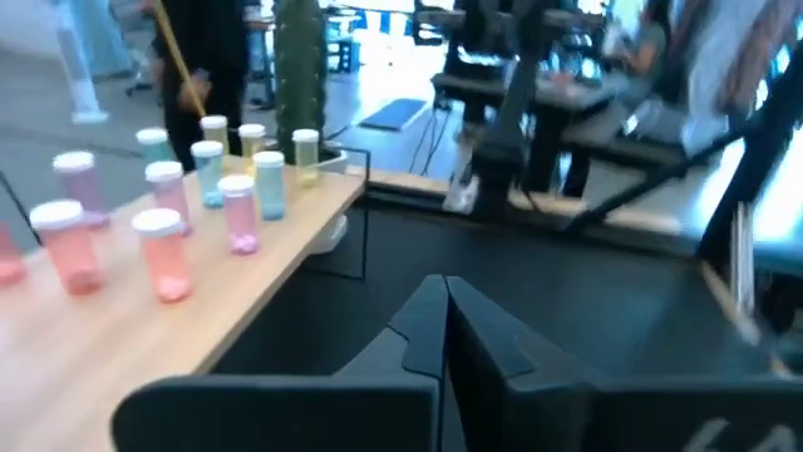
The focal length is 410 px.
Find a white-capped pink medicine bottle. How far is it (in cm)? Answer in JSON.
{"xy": [235, 186], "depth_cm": 31.3}
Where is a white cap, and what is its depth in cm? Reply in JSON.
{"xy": [54, 215], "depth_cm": 25.5}
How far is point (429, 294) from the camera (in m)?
0.092
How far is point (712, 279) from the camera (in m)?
0.611
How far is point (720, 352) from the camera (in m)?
0.478
